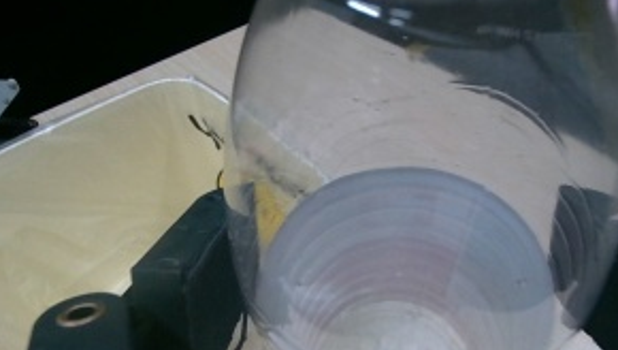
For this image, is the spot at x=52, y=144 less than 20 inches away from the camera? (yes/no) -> yes
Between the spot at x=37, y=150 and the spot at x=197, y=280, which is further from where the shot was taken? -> spot at x=37, y=150
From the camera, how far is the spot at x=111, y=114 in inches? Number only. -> 11.6
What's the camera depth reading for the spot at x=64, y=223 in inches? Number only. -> 12.1
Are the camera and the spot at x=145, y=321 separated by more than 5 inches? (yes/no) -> no
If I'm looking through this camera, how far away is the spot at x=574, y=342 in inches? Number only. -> 12.2
